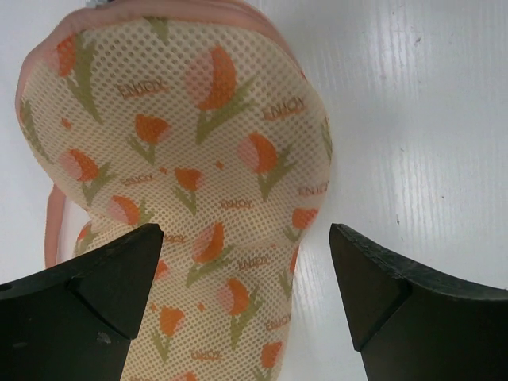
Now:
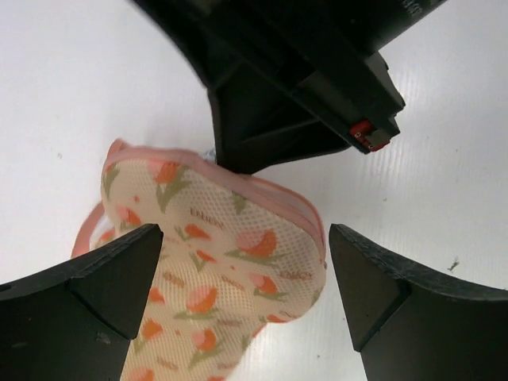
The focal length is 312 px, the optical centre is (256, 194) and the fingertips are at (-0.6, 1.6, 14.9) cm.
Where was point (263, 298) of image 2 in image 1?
[273, 189]
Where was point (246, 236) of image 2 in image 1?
[194, 74]
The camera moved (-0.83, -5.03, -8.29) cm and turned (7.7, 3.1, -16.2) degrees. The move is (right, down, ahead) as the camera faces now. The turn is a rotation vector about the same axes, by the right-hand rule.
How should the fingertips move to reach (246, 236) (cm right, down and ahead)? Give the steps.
Match in image 1: (194, 74)
Lens distortion: small
Without the rotation = (194, 74) rotated by (-7.7, -3.1, 16.2) degrees = (209, 104)
Disparity in y = 104 - 236 = -132 px
Pixels from centre = 104 - 194 = -90 px
Depth = (focal length × move down - pixels from centre × move ahead) / disparity = (312 × (-5.03) - (-90) × (-8.29)) / (-132) = (-1569.36 - 746.1) / (-132) = -2315.46 / (-132) = 17.5 cm
Right of the camera = (x - centre x) × depth / focal length = (246 - 256) × 17.5 / 312 = -0.6 cm
Down from the camera = (y - centre y) × depth / focal length = (236 - 194) × 17.5 / 312 = 2.4 cm
Offset = (right, down, depth) - fingertips = (-0.6, 2.4, 17.5) - (-0.6, 1.6, 14.9) = (0.0, 0.8, 2.6) cm
Would the fingertips close on that exact spot? no
